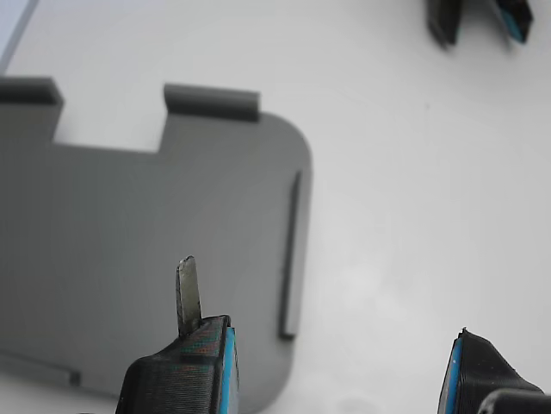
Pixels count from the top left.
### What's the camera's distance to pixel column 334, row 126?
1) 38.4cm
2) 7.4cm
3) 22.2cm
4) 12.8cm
1

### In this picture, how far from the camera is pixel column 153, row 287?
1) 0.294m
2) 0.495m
1

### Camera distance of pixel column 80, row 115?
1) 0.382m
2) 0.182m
1

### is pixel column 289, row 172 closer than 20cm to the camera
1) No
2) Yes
1

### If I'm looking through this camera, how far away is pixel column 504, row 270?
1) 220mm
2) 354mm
2

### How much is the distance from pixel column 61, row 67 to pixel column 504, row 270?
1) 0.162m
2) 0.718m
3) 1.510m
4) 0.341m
4

